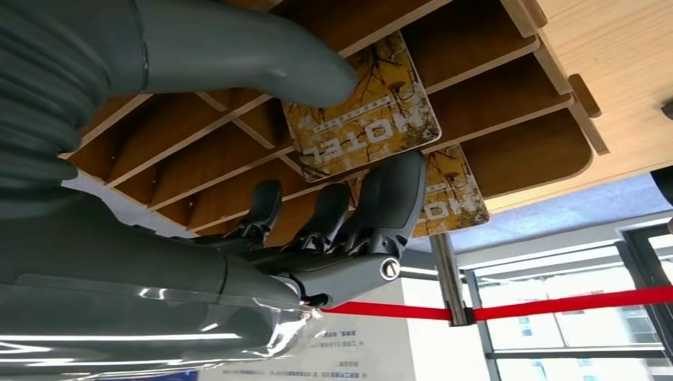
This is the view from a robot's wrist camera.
From this vantage point, how far off is the point at (x=246, y=159)? (Unit: cm) Round it. Answer: Roughly 17 cm.
Let me know the depth of the point at (x=197, y=205). (Unit: cm) Round it. Answer: Roughly 23 cm.
What's the z-distance of the point at (x=192, y=205) from the camera? (Unit: cm) Round it. Answer: Roughly 23 cm.
Any idea how far the point at (x=197, y=205) is from the point at (x=246, y=159)? (Unit: cm) Round it. Answer: Roughly 8 cm.
